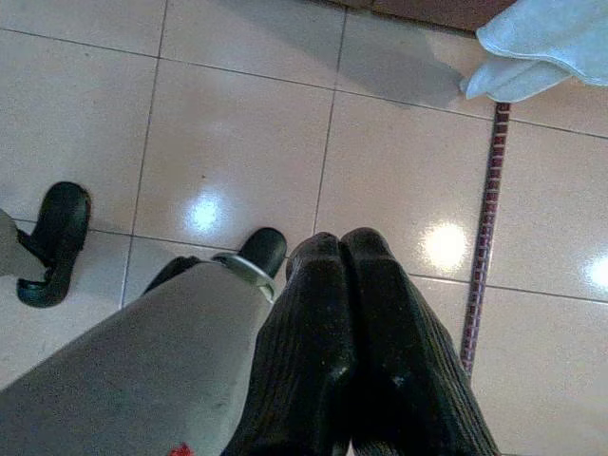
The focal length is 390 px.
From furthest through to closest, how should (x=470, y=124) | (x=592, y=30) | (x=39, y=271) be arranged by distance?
(x=470, y=124) → (x=39, y=271) → (x=592, y=30)

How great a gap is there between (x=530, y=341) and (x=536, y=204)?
25.0 cm

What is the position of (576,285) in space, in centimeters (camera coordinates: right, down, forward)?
(50.6, 11.4, 69.8)

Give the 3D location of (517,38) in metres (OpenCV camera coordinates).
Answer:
(0.249, -0.214, 0.437)

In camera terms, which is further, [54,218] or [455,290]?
[455,290]

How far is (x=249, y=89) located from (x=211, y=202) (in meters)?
0.201

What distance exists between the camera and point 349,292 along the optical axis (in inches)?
2.70

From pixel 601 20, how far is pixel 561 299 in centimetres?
50.5

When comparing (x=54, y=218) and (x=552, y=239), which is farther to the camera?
(x=552, y=239)

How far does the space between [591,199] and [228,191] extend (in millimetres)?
658

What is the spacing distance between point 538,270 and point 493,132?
26.3 cm

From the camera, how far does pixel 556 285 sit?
0.694 metres

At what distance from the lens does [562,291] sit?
69.5 centimetres

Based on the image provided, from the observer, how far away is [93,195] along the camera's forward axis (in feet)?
2.045

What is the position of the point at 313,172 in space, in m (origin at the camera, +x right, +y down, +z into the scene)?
(0.018, -0.088, 0.655)

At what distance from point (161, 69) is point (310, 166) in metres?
0.292

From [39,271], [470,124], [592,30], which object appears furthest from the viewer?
[470,124]

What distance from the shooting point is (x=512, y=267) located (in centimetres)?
68.5

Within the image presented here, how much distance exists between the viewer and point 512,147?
0.676 metres

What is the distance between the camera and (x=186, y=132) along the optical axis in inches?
24.93

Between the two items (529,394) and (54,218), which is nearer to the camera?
(54,218)

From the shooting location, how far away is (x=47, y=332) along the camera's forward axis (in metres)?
0.625

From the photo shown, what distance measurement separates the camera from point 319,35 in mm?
648
